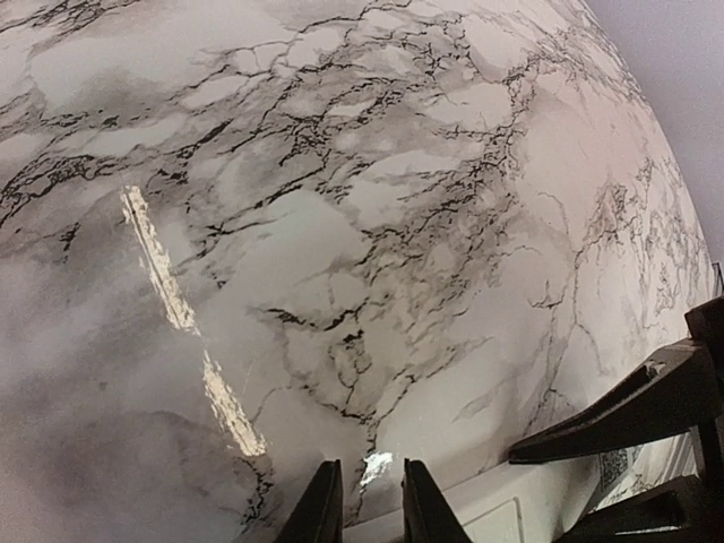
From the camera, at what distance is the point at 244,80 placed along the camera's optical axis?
4.42 inches

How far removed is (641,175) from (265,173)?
0.343m

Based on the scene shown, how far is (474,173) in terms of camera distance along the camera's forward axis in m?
0.156

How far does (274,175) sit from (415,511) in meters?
0.098

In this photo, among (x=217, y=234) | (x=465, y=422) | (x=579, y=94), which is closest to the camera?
(x=217, y=234)

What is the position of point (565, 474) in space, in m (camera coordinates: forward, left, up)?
(0.118, -0.073, -0.073)

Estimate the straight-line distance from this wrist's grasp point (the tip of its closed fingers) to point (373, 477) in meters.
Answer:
0.016

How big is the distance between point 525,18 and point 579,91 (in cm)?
7.3

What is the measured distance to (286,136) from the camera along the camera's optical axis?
116mm

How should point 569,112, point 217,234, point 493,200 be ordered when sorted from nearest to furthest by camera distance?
point 217,234
point 493,200
point 569,112

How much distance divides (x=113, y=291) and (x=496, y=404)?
0.134m

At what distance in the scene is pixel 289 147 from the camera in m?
0.115

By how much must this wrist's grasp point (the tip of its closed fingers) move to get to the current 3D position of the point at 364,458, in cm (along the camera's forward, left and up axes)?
(1.4, 0.2, -0.1)

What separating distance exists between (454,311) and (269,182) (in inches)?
3.02

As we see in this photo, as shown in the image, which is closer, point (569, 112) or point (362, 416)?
point (362, 416)

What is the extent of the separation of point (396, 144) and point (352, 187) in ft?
0.096

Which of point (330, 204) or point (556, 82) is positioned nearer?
point (330, 204)

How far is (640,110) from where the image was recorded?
1.172 feet

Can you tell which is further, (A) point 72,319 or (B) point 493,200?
(B) point 493,200

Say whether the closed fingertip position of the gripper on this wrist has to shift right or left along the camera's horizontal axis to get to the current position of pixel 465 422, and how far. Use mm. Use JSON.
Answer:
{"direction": "right", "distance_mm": 33}

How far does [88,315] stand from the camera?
7.8 centimetres

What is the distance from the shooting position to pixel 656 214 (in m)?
0.288

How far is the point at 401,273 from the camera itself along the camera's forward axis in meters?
0.126

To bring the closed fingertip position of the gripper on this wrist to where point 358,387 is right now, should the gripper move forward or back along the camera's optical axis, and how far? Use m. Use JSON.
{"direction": "forward", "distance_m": 0.017}

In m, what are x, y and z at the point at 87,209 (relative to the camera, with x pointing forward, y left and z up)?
(0.082, 0.075, 0.019)

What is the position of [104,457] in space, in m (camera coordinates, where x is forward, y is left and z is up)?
(0.072, 0.066, -0.044)

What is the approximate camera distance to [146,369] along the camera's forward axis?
3.28 inches
